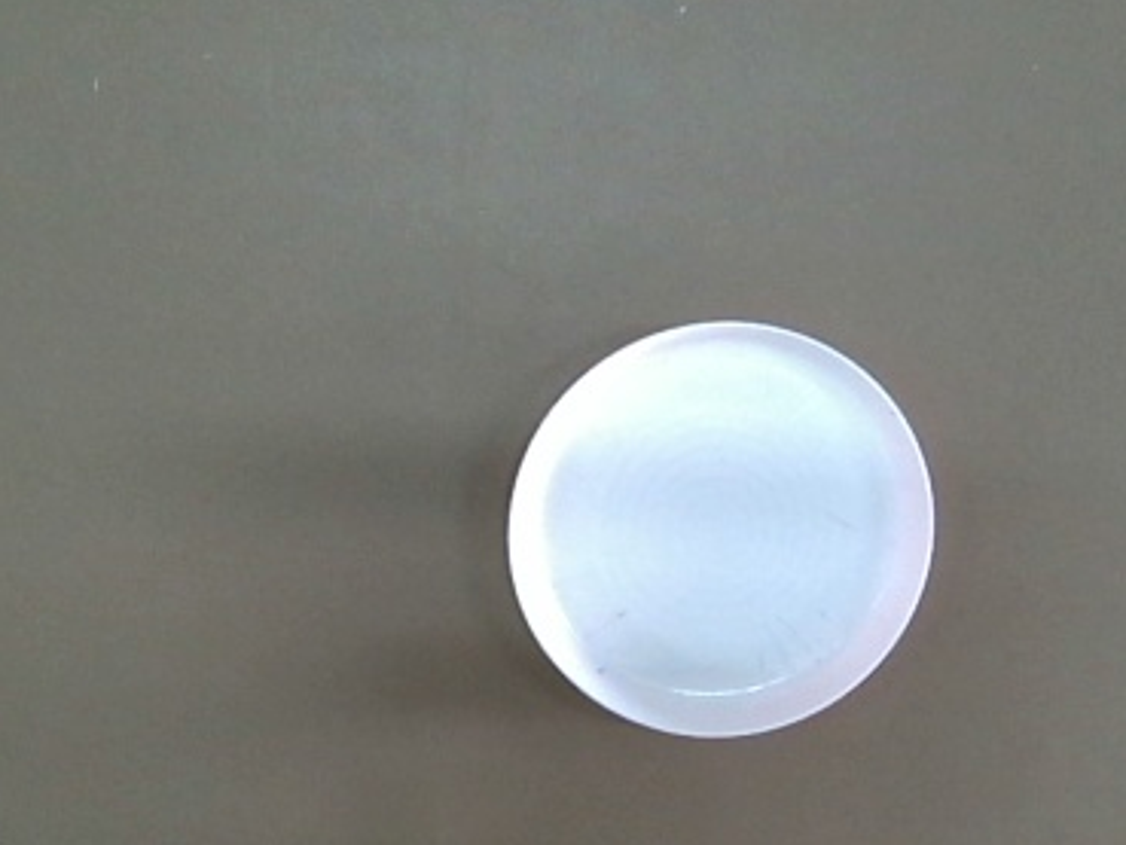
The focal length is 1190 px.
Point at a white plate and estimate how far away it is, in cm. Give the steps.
Location: (721, 517)
Edges: (572, 678), (872, 378)
Apparent size = sqrt((872 - 572)^2 + (678 - 378)^2) = 424 px
Actual size: about 18.5 cm
Distance from the camera = focal length * actual size / apparent size = 1190 * 18.5 / 424 = 51.9 cm
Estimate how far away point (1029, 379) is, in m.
0.52
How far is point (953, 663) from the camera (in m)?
0.55
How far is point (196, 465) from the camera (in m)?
0.52
